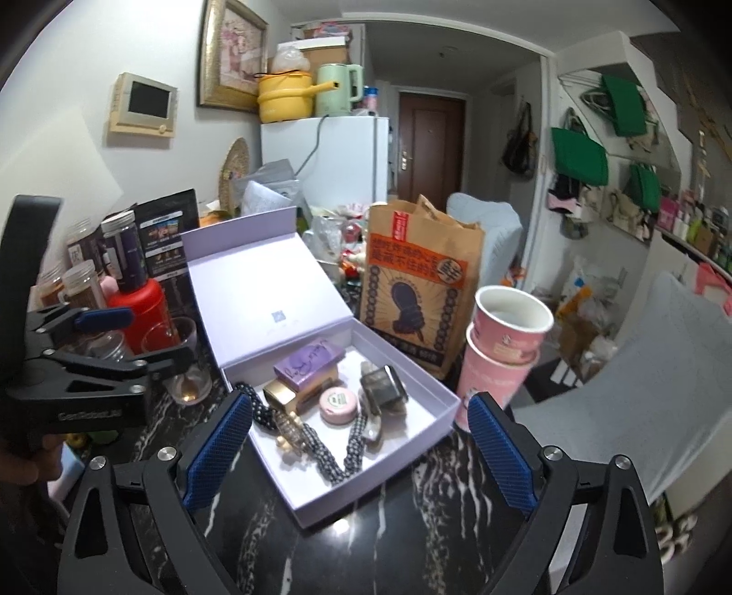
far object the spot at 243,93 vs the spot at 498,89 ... the spot at 498,89
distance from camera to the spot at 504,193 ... 2226 mm
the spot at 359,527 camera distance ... 226 mm
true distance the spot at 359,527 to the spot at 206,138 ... 1038 mm
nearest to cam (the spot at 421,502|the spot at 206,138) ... the spot at 421,502
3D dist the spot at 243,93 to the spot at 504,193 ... 2335 mm
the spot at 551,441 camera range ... 542 mm
